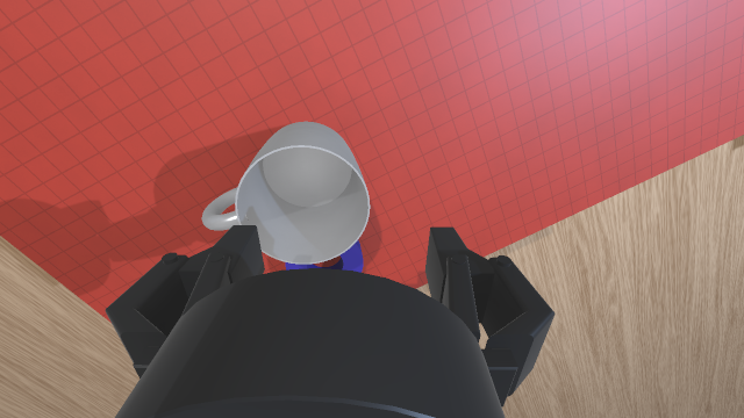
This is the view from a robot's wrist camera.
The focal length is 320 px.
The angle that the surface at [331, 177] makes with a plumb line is 90 degrees.
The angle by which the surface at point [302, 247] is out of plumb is 1 degree.
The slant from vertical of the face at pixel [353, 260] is 90 degrees.
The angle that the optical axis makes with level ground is 63 degrees.
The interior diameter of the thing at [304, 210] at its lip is 76 mm.
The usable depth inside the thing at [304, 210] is 78 mm.
